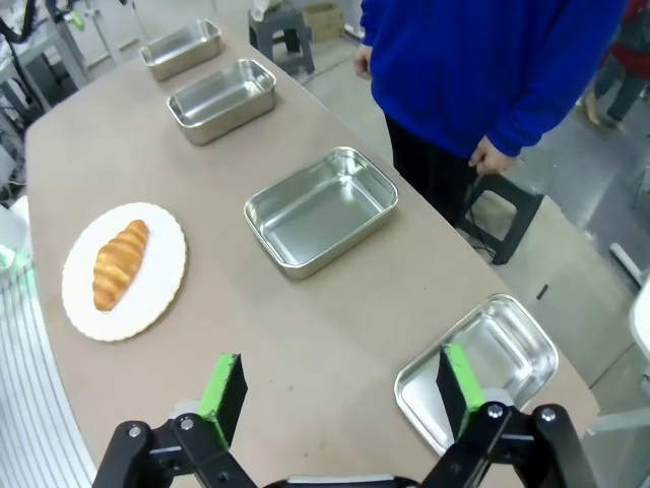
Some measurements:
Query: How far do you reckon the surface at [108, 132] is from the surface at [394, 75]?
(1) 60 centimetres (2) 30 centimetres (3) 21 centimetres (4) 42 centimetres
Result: 1
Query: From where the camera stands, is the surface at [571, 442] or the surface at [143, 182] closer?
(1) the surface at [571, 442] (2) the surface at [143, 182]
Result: 1
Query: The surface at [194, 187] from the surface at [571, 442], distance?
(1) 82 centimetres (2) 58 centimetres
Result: 2
